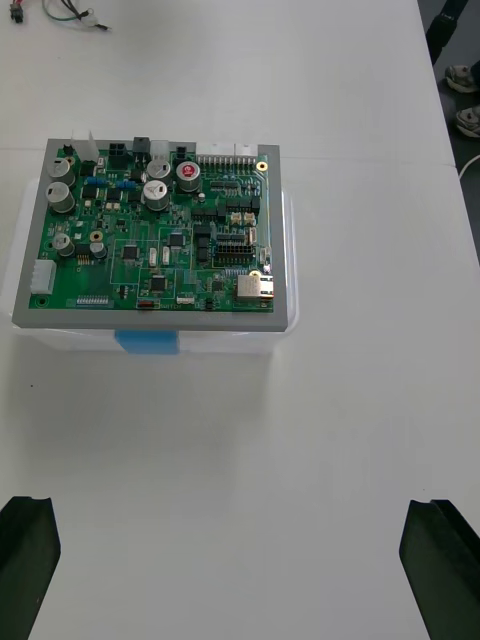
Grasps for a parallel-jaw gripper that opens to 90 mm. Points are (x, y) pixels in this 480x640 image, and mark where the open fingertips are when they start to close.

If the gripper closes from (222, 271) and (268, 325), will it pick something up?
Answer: Yes

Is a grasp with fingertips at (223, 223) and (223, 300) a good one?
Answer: No

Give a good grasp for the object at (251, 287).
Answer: [[221, 287], [286, 288]]

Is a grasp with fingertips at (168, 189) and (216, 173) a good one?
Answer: No

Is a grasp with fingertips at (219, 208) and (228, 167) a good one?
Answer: No

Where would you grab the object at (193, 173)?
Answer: [[186, 202], [198, 161]]

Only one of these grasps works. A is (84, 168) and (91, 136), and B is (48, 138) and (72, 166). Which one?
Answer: A

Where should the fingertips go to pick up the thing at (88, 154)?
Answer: [[69, 154], [105, 149]]

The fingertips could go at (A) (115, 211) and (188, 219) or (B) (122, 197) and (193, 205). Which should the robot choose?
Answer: B

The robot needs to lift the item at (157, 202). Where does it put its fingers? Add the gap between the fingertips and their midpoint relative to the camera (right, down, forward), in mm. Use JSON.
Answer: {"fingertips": [[128, 189], [186, 211]], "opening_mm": 49, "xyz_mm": [-59, -92, 299]}

